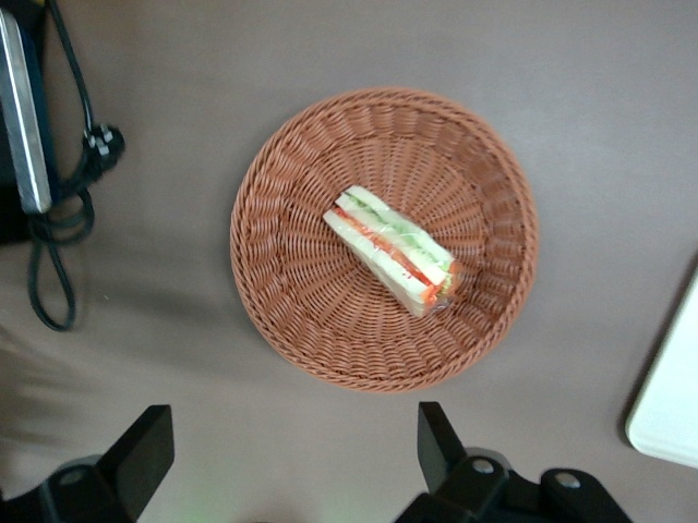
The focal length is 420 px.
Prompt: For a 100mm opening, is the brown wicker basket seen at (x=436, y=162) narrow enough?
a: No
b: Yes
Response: a

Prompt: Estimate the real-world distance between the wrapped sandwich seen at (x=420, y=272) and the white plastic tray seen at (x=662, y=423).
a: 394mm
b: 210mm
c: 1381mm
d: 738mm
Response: a

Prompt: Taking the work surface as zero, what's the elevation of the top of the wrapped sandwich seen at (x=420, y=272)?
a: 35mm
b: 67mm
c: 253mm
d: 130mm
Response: d

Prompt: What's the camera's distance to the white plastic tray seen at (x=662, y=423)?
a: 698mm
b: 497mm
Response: b

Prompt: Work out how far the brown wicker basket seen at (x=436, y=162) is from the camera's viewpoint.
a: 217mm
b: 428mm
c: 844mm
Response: b

